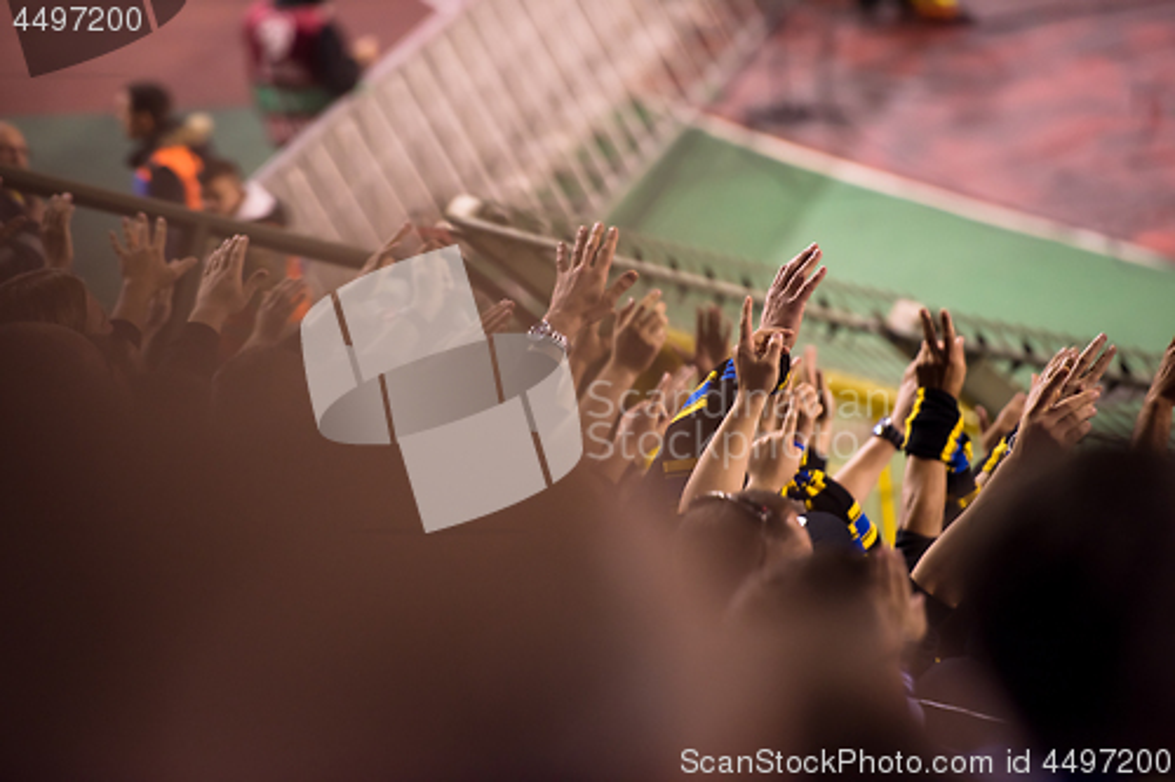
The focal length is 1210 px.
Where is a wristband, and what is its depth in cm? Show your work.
Location: (934, 426)
Endpoints: (931, 459), (936, 388)
Span in the image = √((936 - 931)² + (459 - 388)²) = 71 px
True span ≈ 10.5 cm
Depth = focal length × true span / span in the image = 1210 × 10.5 / 71 = 178.9 cm
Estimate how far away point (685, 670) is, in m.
1.337
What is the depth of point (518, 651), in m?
1.337
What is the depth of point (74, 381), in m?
1.481
